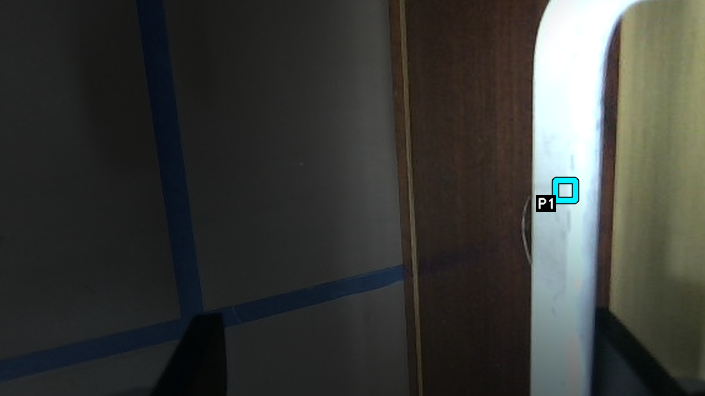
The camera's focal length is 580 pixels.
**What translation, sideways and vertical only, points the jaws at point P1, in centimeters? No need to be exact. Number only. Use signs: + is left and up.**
[-3, 5]

